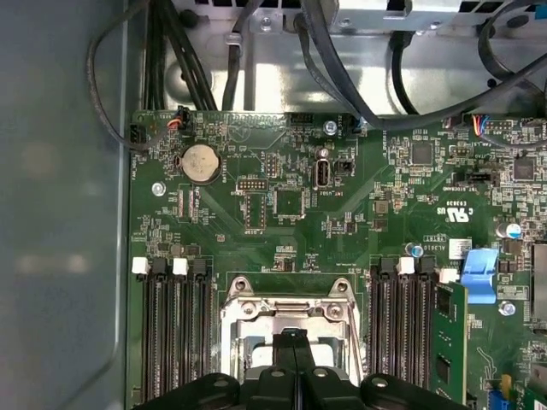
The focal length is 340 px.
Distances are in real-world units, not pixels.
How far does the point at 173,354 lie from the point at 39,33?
0.16 m

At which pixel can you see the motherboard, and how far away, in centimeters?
[342, 222], 18.8 centimeters

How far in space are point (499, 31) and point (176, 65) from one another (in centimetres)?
19.9

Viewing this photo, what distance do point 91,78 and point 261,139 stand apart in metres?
0.09

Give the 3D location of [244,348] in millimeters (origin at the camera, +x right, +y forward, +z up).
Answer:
(-15, 182, -76)

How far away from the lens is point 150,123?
18.8 cm

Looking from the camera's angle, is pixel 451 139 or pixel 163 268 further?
pixel 451 139

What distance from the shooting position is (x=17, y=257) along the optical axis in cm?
11.0

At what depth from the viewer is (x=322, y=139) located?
0.620 feet

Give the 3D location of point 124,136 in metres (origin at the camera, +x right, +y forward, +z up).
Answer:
(-0.079, 0.181, 0.039)

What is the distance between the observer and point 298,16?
0.650 ft

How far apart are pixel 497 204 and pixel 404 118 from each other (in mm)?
72

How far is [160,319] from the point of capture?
0.600ft

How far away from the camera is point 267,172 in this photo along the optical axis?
18.8 cm

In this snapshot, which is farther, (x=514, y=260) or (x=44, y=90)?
(x=514, y=260)

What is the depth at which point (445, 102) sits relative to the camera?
8.00 inches

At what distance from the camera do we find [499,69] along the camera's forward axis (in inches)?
6.94

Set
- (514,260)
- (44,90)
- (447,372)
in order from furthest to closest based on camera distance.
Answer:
(514,260) → (447,372) → (44,90)
